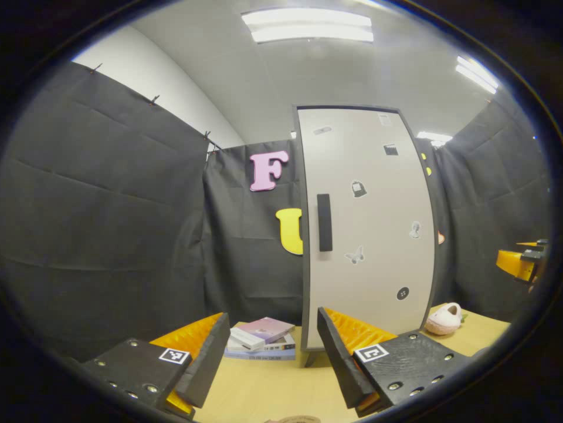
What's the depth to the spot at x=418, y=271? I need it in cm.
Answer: 34.5 cm
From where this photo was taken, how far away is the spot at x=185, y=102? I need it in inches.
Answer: 61.0 in
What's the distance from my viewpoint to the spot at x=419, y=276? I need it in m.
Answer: 0.341 m
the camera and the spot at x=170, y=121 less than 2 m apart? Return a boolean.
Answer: true
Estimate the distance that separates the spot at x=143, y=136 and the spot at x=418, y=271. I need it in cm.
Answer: 129.1 cm
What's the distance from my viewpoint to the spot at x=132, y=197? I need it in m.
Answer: 0.666 m
